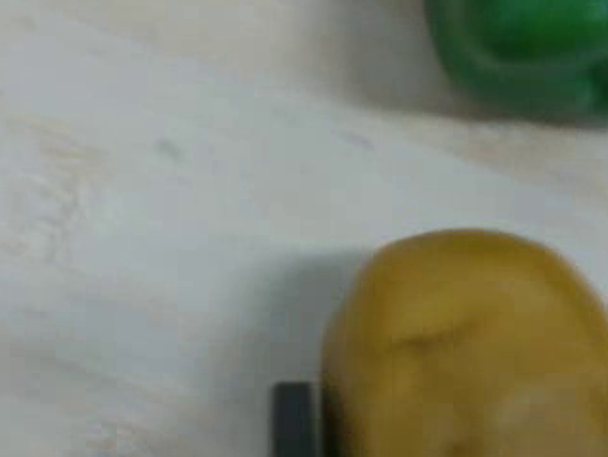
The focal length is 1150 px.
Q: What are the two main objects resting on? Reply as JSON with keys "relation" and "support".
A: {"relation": "on", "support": "pale whitish surface"}
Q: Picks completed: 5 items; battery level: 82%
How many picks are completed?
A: 5 items have been picked so far.
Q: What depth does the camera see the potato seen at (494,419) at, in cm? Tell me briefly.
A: Roughly 16.0 cm from the viewpoint.
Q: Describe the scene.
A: A rounded, yellow-brown object that looks like a potato and a glossy green object rest on a pale, whitish surface with faint streaks. Both are cut off by the edges of the blurry photo. A small dark piece, possibly part of the gripper, shows at the bottom edge.
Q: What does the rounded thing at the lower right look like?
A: A potato
